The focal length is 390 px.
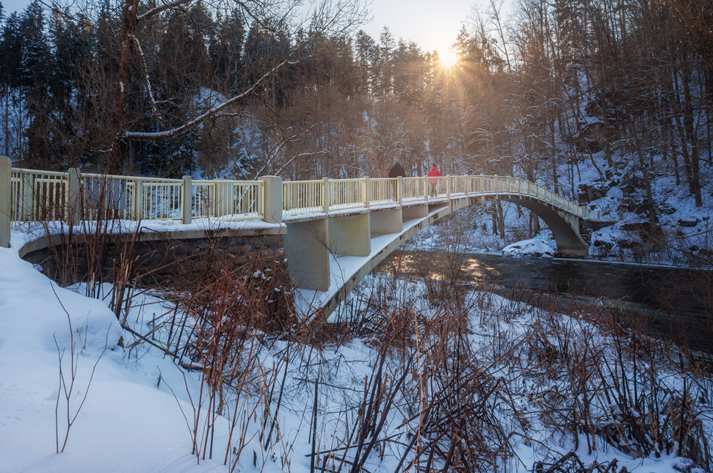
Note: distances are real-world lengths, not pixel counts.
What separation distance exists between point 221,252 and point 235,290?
391 centimetres

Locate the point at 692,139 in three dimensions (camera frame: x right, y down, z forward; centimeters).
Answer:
(839, -252, 1062)

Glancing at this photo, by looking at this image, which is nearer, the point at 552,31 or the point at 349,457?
the point at 349,457

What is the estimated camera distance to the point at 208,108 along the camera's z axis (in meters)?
9.82

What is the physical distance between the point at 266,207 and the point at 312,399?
4.74 meters

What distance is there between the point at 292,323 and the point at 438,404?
2.99m

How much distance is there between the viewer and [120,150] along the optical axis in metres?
8.57

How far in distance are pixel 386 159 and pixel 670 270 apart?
1623cm

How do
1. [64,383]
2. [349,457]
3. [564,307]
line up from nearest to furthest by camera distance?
[64,383] < [349,457] < [564,307]

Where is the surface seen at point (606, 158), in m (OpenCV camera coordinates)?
(16.95, -5.58, 28.41)

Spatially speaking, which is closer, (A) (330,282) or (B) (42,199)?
(B) (42,199)

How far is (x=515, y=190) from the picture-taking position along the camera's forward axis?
68.5 ft

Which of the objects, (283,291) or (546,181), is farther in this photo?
(546,181)

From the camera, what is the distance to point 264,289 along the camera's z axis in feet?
14.3

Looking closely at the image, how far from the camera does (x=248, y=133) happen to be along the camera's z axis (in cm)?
2600

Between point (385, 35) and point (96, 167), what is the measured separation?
44042 mm

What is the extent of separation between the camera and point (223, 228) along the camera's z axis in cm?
640

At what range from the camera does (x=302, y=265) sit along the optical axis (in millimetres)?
10050

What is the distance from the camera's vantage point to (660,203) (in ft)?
76.0

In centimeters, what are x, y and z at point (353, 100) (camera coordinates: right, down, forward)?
(-38, -1045, 2890)

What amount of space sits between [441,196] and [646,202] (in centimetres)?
1514

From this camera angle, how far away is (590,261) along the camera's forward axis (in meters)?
22.2

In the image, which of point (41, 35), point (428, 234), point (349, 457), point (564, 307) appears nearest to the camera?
point (349, 457)
